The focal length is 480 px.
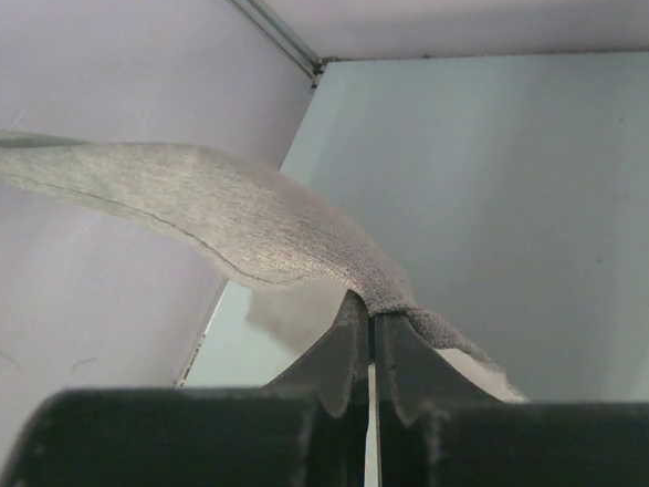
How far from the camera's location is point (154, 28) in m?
0.707

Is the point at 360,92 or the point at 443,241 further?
the point at 360,92

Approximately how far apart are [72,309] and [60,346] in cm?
5.5

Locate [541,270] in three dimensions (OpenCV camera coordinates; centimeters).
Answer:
(22.7, 2.8, 47.7)

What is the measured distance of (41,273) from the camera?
68.2cm

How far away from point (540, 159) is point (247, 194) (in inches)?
17.76

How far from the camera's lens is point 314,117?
810 mm

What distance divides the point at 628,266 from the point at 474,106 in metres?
0.286

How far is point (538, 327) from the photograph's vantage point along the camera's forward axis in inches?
18.11

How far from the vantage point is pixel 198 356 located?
77.1 cm

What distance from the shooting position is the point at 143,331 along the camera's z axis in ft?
2.625

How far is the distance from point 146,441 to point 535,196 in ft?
1.783

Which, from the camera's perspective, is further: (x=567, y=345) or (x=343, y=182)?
(x=343, y=182)

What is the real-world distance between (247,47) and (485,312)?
1.943 feet

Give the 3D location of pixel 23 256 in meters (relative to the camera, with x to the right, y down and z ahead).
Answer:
(-0.388, 0.017, 0.662)

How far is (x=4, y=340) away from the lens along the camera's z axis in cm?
67.0

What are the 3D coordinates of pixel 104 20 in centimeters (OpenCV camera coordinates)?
(-28.9, -29.6, 66.3)

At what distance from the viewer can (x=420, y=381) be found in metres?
0.078

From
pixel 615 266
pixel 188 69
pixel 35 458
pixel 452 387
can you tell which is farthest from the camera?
pixel 188 69

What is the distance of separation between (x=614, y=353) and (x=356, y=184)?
0.402m

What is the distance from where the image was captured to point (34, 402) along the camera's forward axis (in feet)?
2.338

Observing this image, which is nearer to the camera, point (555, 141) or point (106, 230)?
point (555, 141)

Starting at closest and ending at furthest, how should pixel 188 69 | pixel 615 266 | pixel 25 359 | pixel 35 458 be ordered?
pixel 35 458, pixel 615 266, pixel 25 359, pixel 188 69
